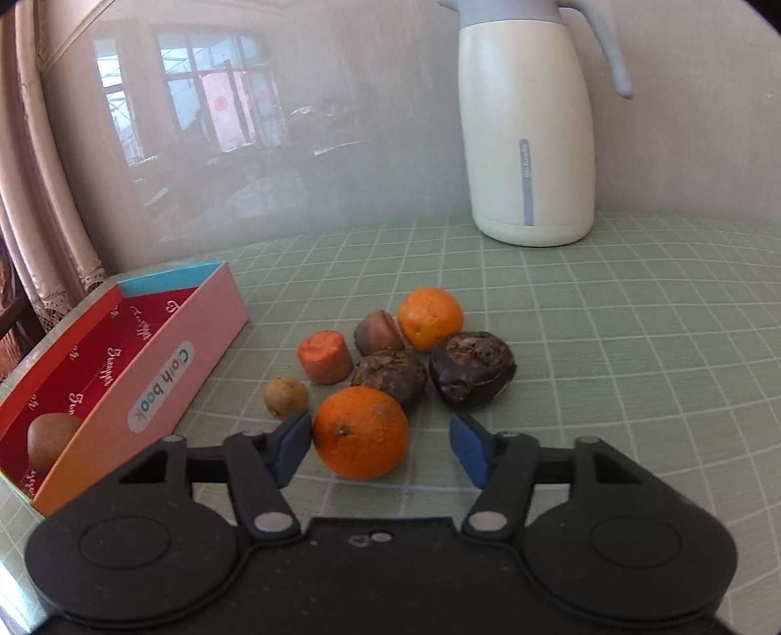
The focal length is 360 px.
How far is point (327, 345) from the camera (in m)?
0.219
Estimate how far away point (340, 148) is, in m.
0.420
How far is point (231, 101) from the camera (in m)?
0.399
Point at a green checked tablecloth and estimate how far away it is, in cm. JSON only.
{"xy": [634, 342], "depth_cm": 19.3}
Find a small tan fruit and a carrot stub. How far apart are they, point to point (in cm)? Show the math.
Small tan fruit: at (285, 396), depth ≈ 18.8 cm
Carrot stub: at (324, 356), depth ≈ 21.4 cm
Gap across the image ≈ 2.7 cm
Depth gap = 21.4 - 18.8 = 2.6 cm
Straight-line distance = √(gap across the image² + depth gap²) = √(2.7² + 2.6²) = 3.7 cm
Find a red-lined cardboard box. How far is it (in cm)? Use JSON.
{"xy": [161, 362], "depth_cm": 20.3}
